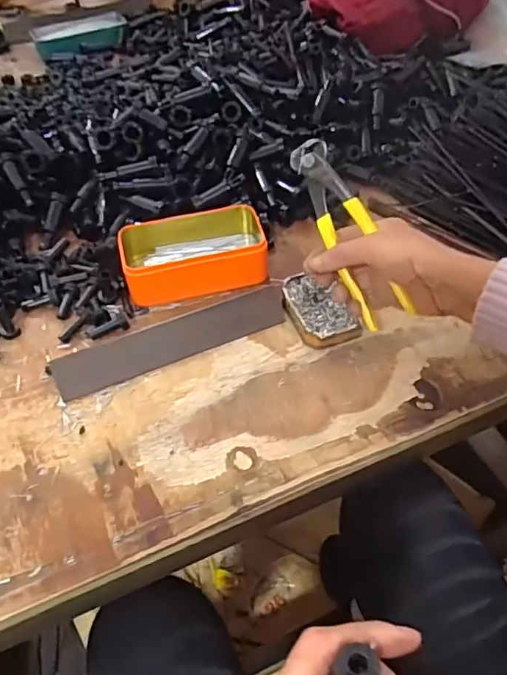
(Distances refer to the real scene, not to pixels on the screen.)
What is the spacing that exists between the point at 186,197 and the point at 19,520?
37.2 cm

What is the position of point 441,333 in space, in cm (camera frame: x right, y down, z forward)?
(18.0, -0.4, 54.6)

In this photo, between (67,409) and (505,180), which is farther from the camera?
(505,180)

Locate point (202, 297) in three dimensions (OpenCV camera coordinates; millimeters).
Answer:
(-52, -40, 593)

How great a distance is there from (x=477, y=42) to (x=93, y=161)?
57.6 centimetres

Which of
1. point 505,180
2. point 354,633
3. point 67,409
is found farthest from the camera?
point 505,180

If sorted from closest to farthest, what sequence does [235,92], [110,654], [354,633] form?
[354,633]
[110,654]
[235,92]

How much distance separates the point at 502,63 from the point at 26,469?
753mm

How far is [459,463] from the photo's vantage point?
3.926 feet

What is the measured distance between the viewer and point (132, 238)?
613 millimetres

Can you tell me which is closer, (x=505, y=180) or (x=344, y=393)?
(x=344, y=393)

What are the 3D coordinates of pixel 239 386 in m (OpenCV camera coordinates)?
(-0.013, 0.045, 0.518)

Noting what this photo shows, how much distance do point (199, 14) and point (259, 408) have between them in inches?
28.38

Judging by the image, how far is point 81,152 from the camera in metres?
0.67

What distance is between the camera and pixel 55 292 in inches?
23.10

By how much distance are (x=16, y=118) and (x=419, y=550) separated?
63.2 centimetres

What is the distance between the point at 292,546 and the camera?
113.4 centimetres

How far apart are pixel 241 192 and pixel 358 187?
0.14 meters

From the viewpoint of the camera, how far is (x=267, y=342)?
54.7 cm

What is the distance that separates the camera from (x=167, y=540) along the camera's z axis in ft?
1.40

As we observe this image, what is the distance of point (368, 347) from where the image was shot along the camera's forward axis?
1.775 feet

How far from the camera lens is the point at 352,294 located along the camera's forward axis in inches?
19.36

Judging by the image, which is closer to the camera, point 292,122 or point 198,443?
point 198,443
